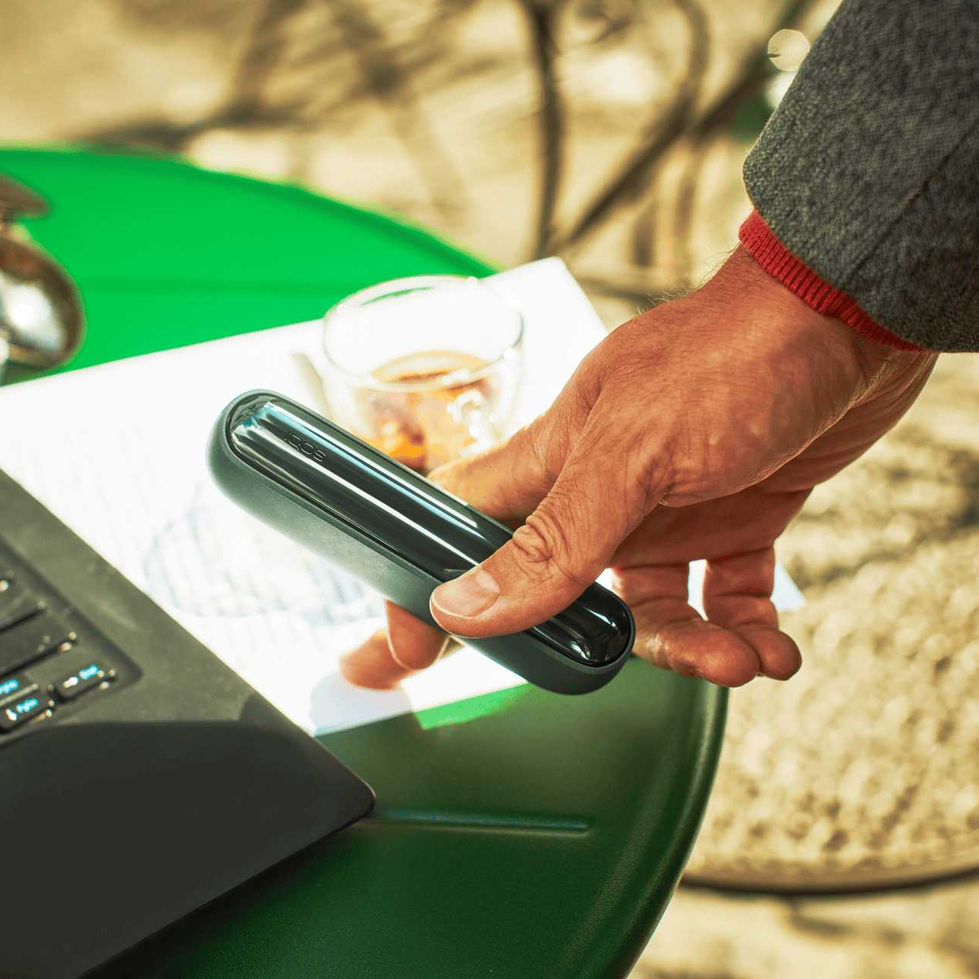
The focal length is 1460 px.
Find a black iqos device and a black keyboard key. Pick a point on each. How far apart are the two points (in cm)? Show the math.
Black iqos device: at (397, 531), depth: about 37.7 cm
Black keyboard key: at (2, 655), depth: about 38.6 cm
Offset in the image plane: about 11.0 cm
Depth offset = 38.6 - 37.7 = 0.9 cm
Distance = sqrt(offset in the image plane^2 + depth offset^2) = sqrt(11.0^2 + 0.9^2) = 11.0 cm
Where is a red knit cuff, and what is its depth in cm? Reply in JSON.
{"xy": [811, 284], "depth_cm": 38.9}
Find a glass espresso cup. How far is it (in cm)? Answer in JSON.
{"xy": [425, 365], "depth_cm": 51.3}
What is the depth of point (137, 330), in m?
0.575
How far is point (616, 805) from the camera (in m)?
0.394
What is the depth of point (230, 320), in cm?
58.2
